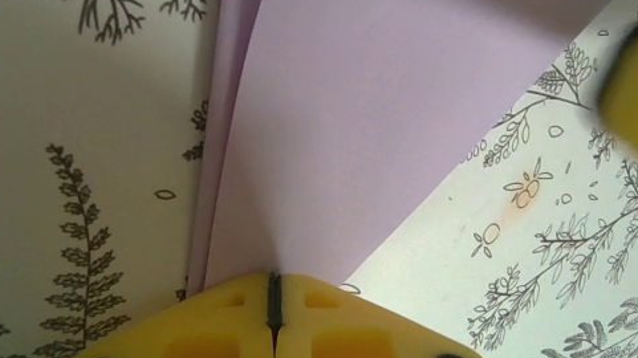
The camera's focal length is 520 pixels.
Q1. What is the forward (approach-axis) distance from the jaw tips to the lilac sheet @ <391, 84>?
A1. Still 2.0 cm.

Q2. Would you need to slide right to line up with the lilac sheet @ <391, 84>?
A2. Yep.

